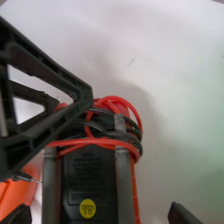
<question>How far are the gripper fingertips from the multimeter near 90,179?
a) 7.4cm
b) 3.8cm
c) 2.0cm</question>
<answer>c</answer>
